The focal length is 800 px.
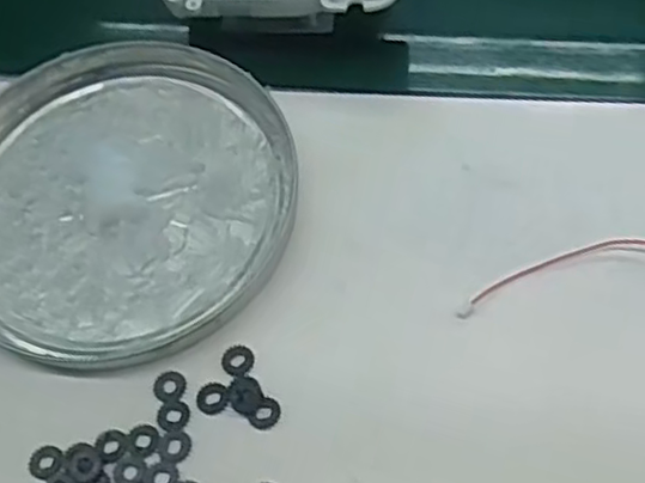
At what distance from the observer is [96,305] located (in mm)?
283

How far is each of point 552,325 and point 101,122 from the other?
188mm

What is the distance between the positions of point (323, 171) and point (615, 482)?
5.73 inches

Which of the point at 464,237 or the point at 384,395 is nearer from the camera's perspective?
the point at 384,395

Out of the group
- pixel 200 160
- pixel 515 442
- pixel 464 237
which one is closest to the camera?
pixel 515 442

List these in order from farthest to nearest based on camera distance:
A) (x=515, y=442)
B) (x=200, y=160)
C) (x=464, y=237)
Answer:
(x=200, y=160) > (x=464, y=237) > (x=515, y=442)

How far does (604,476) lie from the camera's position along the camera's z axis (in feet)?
0.768

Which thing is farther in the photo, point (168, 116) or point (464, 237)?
point (168, 116)

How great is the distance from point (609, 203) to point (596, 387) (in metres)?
0.067

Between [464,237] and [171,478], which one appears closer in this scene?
[171,478]

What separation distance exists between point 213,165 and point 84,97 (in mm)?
64

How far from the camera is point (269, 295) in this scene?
27.7cm

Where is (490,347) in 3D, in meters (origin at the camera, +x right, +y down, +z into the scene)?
(0.055, 0.035, 0.259)

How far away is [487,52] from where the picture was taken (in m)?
0.325

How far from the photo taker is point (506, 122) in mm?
298

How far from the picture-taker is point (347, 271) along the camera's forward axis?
0.913ft

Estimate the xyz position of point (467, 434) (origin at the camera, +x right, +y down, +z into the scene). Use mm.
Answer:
(45, 60, 245)

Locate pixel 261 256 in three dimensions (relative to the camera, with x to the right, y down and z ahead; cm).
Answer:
(-2.1, 0.5, 28.5)

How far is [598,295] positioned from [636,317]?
1.4cm

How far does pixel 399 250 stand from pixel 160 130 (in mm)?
107

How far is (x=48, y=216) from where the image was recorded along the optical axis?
303mm

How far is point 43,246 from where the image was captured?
11.70 inches

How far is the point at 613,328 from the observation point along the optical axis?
0.256 m
